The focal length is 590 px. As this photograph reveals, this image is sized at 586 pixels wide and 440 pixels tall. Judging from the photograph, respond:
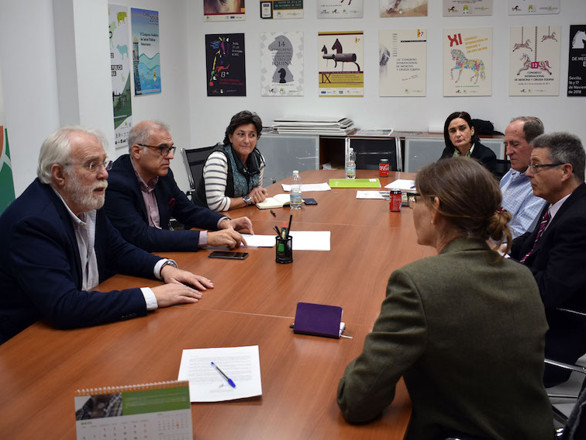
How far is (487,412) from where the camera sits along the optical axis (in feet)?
4.72

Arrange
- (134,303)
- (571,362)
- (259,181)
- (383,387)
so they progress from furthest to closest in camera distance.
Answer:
1. (259,181)
2. (571,362)
3. (134,303)
4. (383,387)

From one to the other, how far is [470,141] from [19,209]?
3311 millimetres

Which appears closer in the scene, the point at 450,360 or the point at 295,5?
the point at 450,360

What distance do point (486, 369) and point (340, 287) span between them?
3.15 feet

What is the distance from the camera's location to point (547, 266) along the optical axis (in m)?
2.37

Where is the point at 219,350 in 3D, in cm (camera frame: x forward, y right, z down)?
(177, -22, 39)

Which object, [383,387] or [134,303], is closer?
[383,387]

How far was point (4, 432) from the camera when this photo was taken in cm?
138

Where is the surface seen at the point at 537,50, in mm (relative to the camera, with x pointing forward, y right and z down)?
(5568, 2309, -1595)

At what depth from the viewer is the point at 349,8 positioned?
5959 mm

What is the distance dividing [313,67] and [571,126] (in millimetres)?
2598

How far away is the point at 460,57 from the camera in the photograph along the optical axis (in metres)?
5.76

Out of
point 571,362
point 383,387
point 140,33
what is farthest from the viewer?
point 140,33

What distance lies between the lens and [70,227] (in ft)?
7.20

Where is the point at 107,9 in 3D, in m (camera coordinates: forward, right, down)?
(4.60, -1.43, -1.62)

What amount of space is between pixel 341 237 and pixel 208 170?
3.87 ft

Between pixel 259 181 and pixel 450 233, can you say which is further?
pixel 259 181

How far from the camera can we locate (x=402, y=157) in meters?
5.88

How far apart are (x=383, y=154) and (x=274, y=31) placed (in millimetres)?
1889

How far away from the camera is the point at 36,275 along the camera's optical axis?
1.98m

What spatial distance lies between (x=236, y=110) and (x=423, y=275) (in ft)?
17.6

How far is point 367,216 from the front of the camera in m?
3.50
